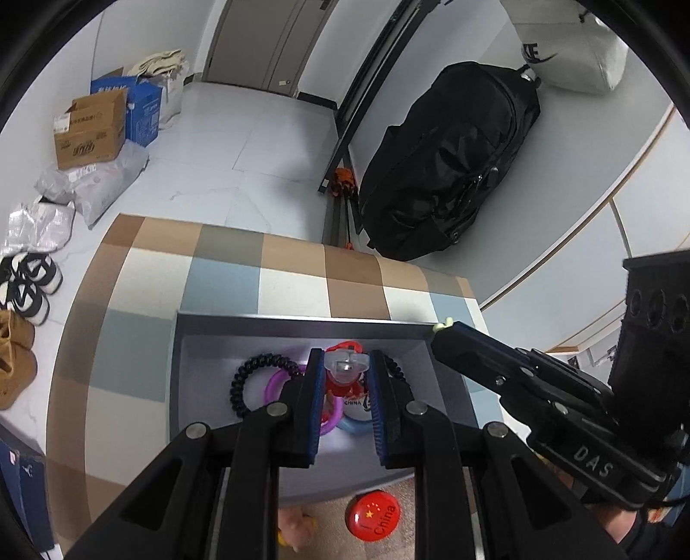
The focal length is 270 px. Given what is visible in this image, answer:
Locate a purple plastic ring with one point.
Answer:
(276,383)

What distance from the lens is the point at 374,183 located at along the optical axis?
52.3cm

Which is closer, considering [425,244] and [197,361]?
[197,361]

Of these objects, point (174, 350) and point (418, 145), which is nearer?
point (174, 350)

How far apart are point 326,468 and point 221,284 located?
0.530 feet

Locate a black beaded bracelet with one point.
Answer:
(246,379)

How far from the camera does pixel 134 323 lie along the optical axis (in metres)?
0.149

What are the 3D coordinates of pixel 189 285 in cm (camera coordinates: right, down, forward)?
(-12.4, -0.7, 18.7)

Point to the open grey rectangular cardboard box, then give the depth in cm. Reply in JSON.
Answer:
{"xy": [301, 322], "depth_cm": 14.5}

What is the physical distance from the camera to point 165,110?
0.823 meters

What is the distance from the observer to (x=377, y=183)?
1.671 feet

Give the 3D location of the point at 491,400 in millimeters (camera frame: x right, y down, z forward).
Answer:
(162, 118, 244)

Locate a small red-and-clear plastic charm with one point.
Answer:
(345,371)

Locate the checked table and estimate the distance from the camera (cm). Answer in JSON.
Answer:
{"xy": [224, 280], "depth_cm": 20.5}

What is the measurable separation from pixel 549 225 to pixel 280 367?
0.418 metres

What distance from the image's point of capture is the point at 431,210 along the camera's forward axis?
42.8 centimetres

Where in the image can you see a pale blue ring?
(355,425)

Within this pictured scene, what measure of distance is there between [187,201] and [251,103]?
1.219m

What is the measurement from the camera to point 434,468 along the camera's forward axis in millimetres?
54

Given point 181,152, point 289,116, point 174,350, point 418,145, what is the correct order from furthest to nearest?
1. point 289,116
2. point 181,152
3. point 418,145
4. point 174,350

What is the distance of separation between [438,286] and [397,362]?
135 mm

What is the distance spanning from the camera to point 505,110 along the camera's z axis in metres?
0.269

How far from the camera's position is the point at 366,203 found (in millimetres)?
546
